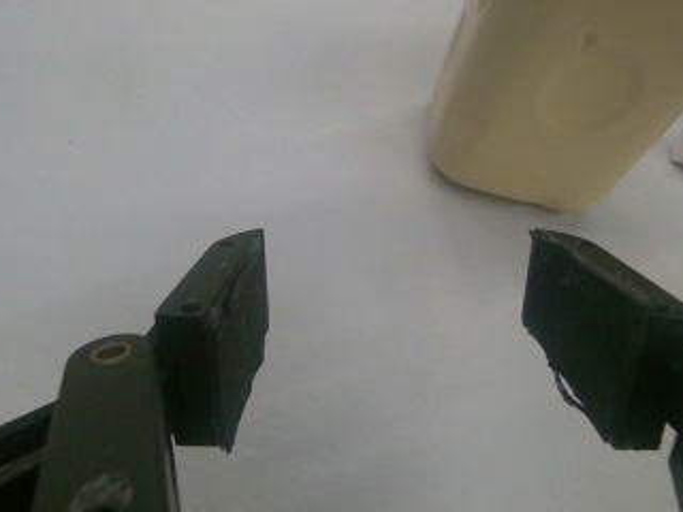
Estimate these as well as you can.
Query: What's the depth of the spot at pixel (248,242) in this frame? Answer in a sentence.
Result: The estimated depth of the spot at pixel (248,242) from the camera is 9.5 centimeters.
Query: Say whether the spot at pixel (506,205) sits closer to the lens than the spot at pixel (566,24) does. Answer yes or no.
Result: No
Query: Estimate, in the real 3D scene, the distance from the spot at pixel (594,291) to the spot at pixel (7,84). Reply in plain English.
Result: Straight-line distance, the spot at pixel (594,291) to the spot at pixel (7,84): 24.3 centimeters.
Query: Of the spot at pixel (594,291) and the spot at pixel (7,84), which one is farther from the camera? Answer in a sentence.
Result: Between the spot at pixel (7,84) and the spot at pixel (594,291), the greater distance from the camera belongs to the spot at pixel (7,84).
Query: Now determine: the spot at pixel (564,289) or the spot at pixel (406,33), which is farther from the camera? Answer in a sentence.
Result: Looking at the spot at pixel (564,289) and the spot at pixel (406,33), the one further back is the spot at pixel (406,33).
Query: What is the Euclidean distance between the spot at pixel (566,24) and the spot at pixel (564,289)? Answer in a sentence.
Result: The spot at pixel (564,289) lies at a distance from the spot at pixel (566,24) of about 9.8 centimeters.
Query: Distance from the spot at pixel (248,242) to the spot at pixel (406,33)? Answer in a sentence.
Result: Taking depth into account, the spot at pixel (406,33) and the spot at pixel (248,242) are 24.6 centimeters apart.
